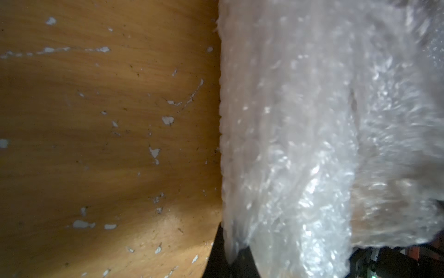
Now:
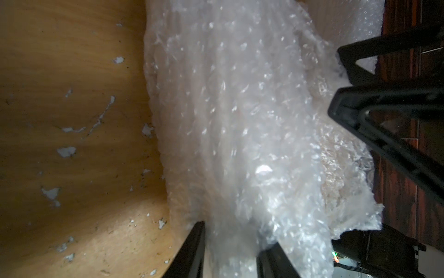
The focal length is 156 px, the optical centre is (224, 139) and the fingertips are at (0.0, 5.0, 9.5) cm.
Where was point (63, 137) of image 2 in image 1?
[167, 108]
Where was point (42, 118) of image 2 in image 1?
[156, 90]
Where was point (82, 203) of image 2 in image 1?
[172, 166]
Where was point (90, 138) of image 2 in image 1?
[184, 112]
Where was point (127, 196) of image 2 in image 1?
[202, 168]
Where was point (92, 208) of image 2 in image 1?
[178, 172]
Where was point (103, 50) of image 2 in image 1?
[201, 40]
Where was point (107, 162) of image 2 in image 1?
[192, 135]
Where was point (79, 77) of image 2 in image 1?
[182, 60]
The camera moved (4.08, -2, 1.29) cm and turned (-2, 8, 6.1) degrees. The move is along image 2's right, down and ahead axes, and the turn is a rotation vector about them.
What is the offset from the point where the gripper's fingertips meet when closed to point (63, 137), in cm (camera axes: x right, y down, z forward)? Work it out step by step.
In image 1: (167, 108)
Lens distortion: small
Corrected for the turn = (167, 108) rotated by (2, -8, -6.1) degrees = (137, 108)
Parallax in x = 137 - 63 = 74 px
Pixels from centre = 137 - 224 = -87 px
Depth = (focal length * move right - pixels from centre * move ahead) / parallax = (156 * 4.08 - (-87) * 1.29) / 74 = (636.48 - (-112.23)) / 74 = 748.71 / 74 = 10.1 cm
Right of the camera = (x - centre x) * depth / focal length = (63 - 224) * 10.1 / 156 = -10.4 cm
Down from the camera = (y - centre y) * depth / focal length = (137 - 139) * 10.1 / 156 = -0.1 cm
Offset = (right, down, depth) - fingertips = (-10.4, -0.1, 10.1) - (0.0, 5.0, 9.5) = (-10.4, -5.1, 0.6) cm
Would closing now pinch that exact spot? no
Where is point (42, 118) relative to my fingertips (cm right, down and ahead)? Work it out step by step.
In image 1: (156, 90)
Lens distortion: small
Corrected for the turn = (156, 90) rotated by (2, -8, -6.1) degrees = (121, 89)
Parallax in x = 121 - 42 = 79 px
Pixels from centre = 121 - 224 = -103 px
Depth = (focal length * move right - pixels from centre * move ahead) / parallax = (156 * 4.08 - (-103) * 1.29) / 79 = (636.48 - (-132.87)) / 79 = 769.35 / 79 = 9.7 cm
Right of the camera = (x - centre x) * depth / focal length = (42 - 224) * 9.7 / 156 = -11.3 cm
Down from the camera = (y - centre y) * depth / focal length = (118 - 139) * 9.7 / 156 = -1.3 cm
Offset = (right, down, depth) - fingertips = (-11.3, -1.3, 9.7) - (0.0, 5.0, 9.5) = (-11.3, -6.3, 0.2) cm
Would closing now pinch that exact spot? no
